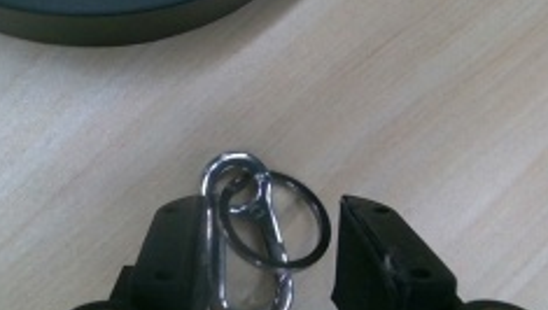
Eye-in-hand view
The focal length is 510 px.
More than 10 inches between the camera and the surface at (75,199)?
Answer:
No.
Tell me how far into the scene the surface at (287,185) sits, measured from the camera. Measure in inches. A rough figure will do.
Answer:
5 inches.
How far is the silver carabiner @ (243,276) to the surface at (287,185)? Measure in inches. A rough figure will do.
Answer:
1 inch.
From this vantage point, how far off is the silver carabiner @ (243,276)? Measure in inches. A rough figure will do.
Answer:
5 inches.
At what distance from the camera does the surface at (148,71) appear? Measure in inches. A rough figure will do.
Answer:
5 inches.
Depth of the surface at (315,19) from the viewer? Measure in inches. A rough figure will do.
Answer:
6 inches.
